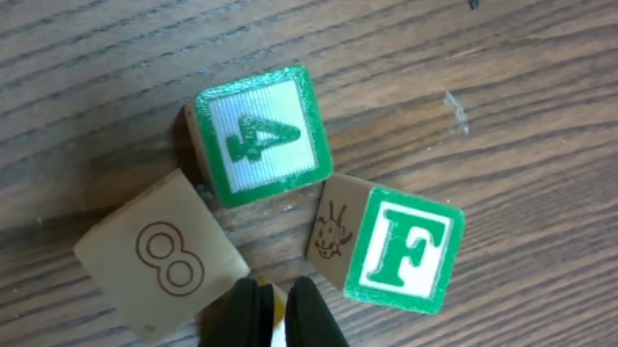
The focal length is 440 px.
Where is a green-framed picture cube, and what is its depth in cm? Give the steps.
Location: (254, 118)
Edges: (243, 78), (274, 194)
Size in the image = sqrt((274 - 243)^2 + (194 - 78)^2) = 120 px
Actual size ≈ 2.9 cm
Depth = focal length * actual size / size in the image = 440 * 2.9 / 120 = 10.6 cm
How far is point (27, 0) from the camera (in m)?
0.121
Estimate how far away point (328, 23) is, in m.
0.141
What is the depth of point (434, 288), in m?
0.118
